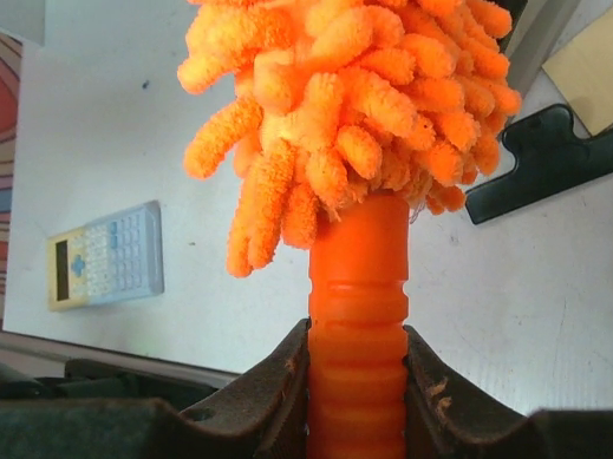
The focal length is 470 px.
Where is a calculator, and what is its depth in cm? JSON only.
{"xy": [104, 261], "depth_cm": 42.4}
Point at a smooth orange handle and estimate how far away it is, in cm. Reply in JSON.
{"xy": [359, 253], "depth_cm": 10.7}
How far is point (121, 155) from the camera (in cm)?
44.6
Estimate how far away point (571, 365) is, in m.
0.247
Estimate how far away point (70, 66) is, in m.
0.498
